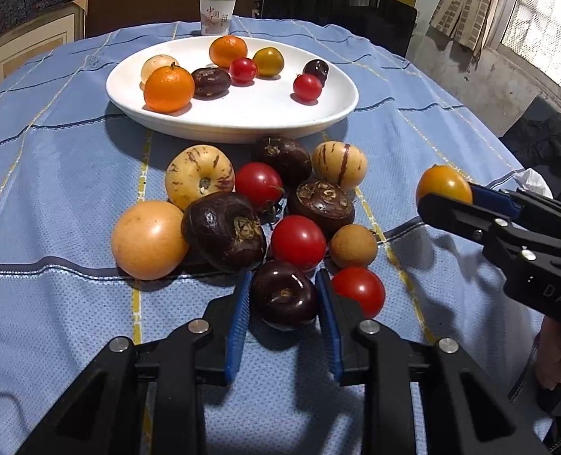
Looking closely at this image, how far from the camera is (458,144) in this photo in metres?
0.280

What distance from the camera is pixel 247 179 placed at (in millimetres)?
152

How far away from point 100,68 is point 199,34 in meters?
0.225

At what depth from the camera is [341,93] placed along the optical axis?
9.87 inches

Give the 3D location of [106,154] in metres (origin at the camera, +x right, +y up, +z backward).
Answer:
(-0.141, 0.057, -0.175)

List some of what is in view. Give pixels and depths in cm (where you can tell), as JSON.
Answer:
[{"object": "blue cloth", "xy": [50, 230]}, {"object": "dark plum", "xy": [285, 299], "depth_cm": 10.5}]

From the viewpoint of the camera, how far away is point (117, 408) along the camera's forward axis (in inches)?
1.71

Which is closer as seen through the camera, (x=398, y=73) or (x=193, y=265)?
(x=193, y=265)

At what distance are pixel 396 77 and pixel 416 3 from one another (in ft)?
4.940

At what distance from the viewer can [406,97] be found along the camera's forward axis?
13.67 inches

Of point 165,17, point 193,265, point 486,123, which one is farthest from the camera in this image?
point 486,123

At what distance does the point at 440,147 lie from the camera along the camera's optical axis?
0.270 metres

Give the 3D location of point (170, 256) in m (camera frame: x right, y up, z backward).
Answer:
(-0.052, -0.014, -0.118)

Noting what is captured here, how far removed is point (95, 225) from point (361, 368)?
6.38 inches

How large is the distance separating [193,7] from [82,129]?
116.0 centimetres

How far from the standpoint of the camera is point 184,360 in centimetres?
6.4

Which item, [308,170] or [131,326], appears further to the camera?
[308,170]

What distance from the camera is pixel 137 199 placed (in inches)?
6.15
